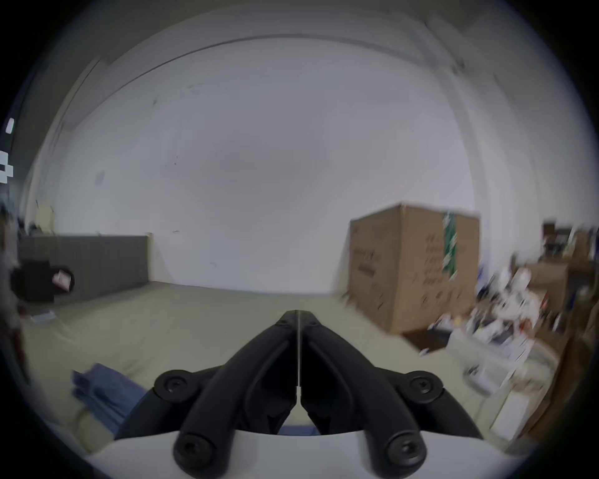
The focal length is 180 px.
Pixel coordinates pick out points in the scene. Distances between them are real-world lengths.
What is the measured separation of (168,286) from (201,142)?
1.125 metres

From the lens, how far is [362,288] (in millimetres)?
909

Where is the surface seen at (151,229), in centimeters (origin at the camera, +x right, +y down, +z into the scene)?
(-119.0, -8.9, 110.3)

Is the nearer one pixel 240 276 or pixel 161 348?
pixel 161 348

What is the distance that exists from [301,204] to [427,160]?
4.012ft

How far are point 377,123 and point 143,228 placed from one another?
7.034ft

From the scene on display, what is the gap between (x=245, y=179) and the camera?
114.3 cm

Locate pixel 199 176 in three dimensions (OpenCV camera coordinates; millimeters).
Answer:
(-741, -476, 1129)

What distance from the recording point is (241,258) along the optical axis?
1.134 metres

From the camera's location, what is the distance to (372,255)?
32.18 inches

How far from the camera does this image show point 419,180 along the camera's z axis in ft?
3.925

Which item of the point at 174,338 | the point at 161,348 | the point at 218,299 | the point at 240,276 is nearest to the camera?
the point at 161,348

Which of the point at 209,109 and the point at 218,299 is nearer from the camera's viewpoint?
the point at 218,299

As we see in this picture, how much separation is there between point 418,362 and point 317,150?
51.45 inches

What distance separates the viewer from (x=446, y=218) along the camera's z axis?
0.563 metres

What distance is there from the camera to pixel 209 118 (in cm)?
113.5

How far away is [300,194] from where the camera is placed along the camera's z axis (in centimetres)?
115.7

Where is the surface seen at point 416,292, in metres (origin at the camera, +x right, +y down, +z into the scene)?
(0.440, 0.199, 0.556)

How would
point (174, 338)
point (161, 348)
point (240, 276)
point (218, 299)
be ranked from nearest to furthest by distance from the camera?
point (161, 348) < point (174, 338) < point (218, 299) < point (240, 276)

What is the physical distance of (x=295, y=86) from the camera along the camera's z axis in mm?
1163

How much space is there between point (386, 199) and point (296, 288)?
904 mm

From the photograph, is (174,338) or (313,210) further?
(313,210)

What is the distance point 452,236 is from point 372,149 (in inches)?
36.33
